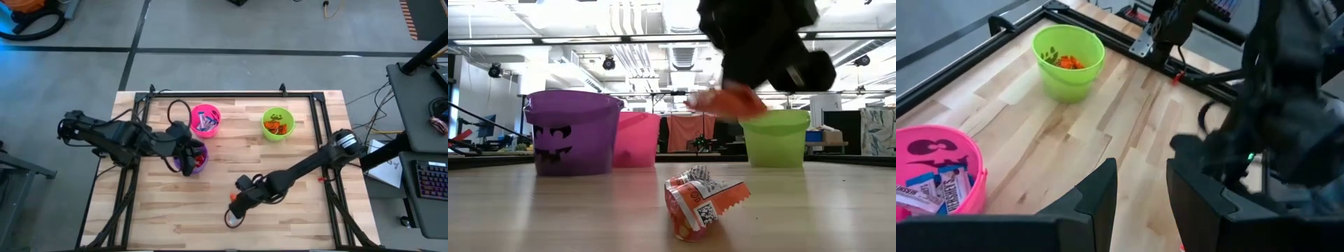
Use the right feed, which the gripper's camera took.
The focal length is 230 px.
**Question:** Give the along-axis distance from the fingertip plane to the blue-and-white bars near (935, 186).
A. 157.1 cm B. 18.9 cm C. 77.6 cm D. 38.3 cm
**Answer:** B

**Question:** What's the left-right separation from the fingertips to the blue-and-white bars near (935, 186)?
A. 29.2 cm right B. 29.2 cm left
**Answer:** B

